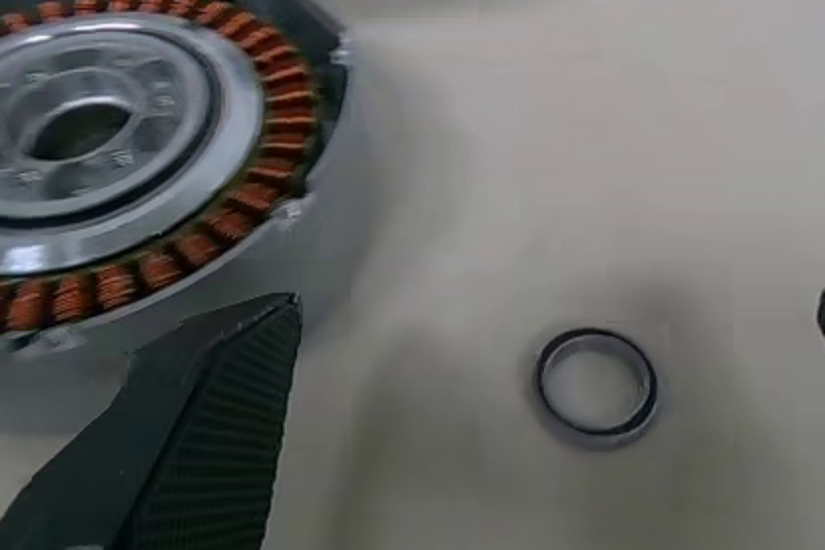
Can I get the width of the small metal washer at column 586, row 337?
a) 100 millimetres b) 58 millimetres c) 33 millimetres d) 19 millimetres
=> d
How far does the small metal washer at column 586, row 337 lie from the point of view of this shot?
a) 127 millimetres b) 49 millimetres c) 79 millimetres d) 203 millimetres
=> a
